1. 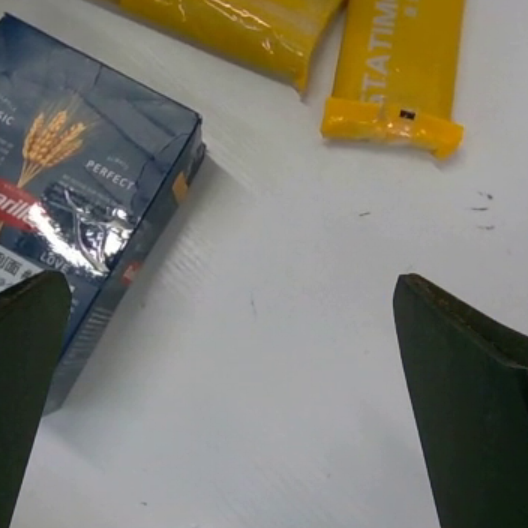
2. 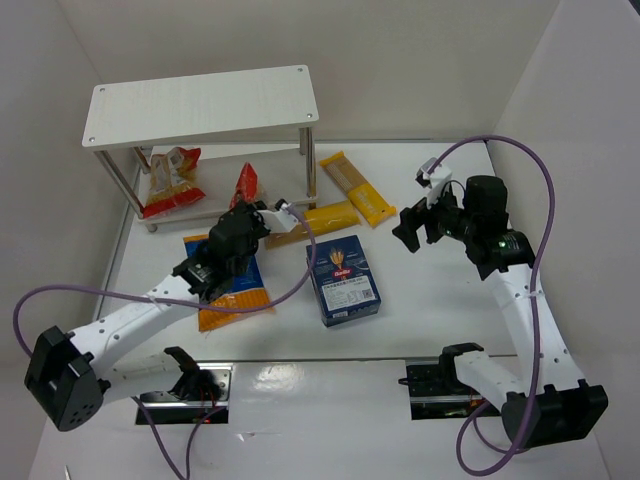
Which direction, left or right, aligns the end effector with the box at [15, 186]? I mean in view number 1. Left.
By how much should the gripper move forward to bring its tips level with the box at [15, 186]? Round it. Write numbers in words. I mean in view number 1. Five inches.
